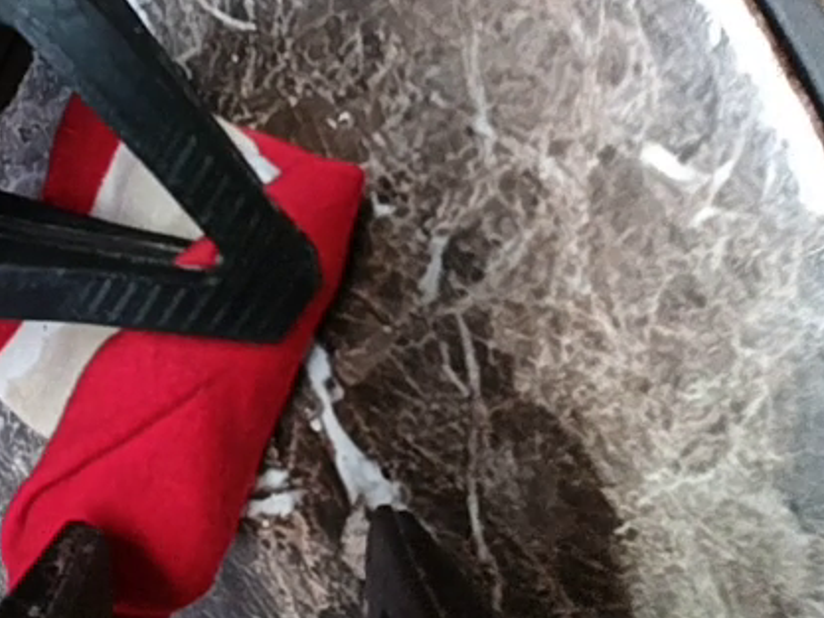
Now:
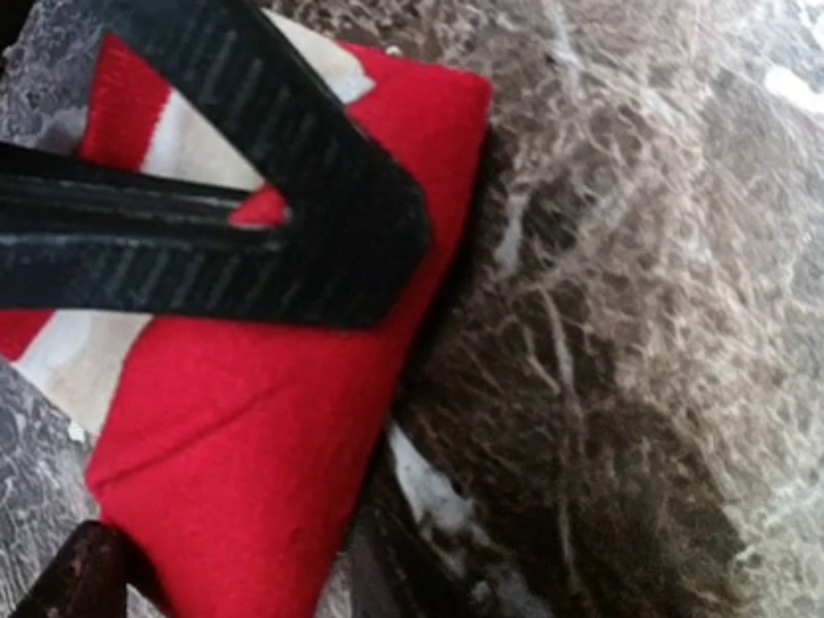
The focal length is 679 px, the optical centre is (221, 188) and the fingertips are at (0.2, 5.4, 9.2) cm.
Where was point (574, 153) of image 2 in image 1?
[485, 206]
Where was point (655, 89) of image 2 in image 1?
[552, 158]
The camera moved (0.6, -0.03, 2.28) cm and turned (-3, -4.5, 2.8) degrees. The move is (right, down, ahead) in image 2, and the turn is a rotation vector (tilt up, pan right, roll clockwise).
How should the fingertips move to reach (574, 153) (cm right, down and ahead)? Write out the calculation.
Same point in image 1: (485, 206)
Lens distortion: too large to triangulate
Depth by eye ≈ 8.1 cm
Right of the camera ≈ 4.6 cm
Down from the camera ≈ -0.5 cm
From the fingertips = (right, down, depth) - fingertips = (4.6, -0.5, 8.1) - (0.2, 5.4, 9.2) = (4.4, -5.9, -1.1) cm
Between the fingers? no
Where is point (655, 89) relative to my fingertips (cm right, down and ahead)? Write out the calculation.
Same point in image 1: (552, 158)
Lens distortion: too large to triangulate
Depth by eye ≈ 7.4 cm
Right of the camera ≈ 5.5 cm
Down from the camera ≈ -1.3 cm
From the fingertips = (right, down, depth) - fingertips = (5.5, -1.3, 7.4) - (0.2, 5.4, 9.2) = (5.3, -6.7, -1.8) cm
Between the fingers? no
